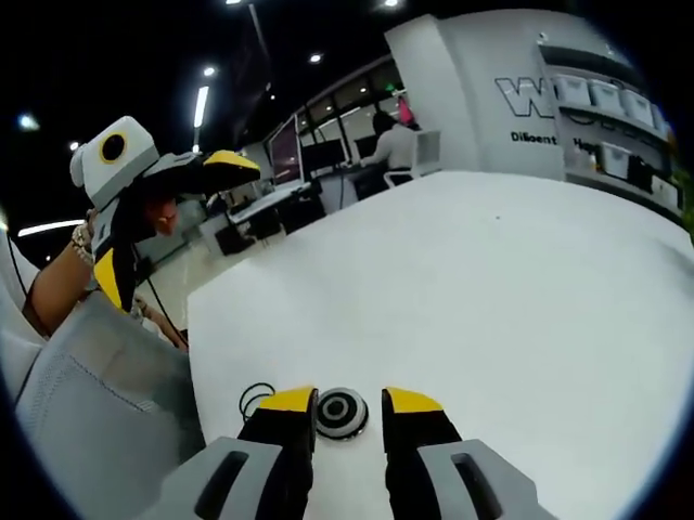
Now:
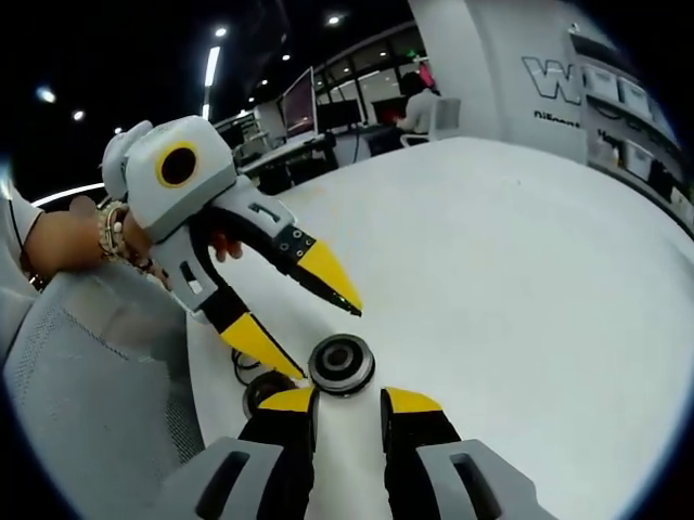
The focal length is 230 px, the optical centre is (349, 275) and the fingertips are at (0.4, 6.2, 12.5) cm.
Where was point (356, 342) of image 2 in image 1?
[350, 395]
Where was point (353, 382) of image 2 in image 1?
[350, 428]
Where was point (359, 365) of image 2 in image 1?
[354, 414]
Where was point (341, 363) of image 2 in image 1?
[338, 413]
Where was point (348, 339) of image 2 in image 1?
[343, 392]
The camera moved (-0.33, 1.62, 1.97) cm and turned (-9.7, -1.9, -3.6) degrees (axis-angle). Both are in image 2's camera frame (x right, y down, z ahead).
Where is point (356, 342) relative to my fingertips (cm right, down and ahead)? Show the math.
In image 1: (350, 395)
Lens distortion: small
Corrected for the turn = (350, 395) rotated by (9.7, 1.9, 3.6) degrees = (351, 349)
Shift in y = 349 - 342 = 7 px, too small to triangulate
Depth by eye ~ 14.5 cm
Right of the camera ~ 0.4 cm
Down from the camera ~ 4.4 cm
From the fingertips = (right, down, depth) - fingertips = (0.4, 4.4, 14.5) - (0.4, 6.2, 12.5) = (0.0, -1.8, 2.0) cm
Between the fingers? no
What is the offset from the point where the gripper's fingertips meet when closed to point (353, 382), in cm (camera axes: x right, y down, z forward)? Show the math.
In image 1: (350, 428)
Lens distortion: too large to triangulate
Depth by eye ~ 12.7 cm
Right of the camera ~ 0.2 cm
Down from the camera ~ 6.5 cm
From the fingertips = (right, down, depth) - fingertips = (0.2, 6.5, 12.7) - (0.4, 6.2, 12.5) = (-0.2, 0.3, 0.2) cm
Between the fingers? yes
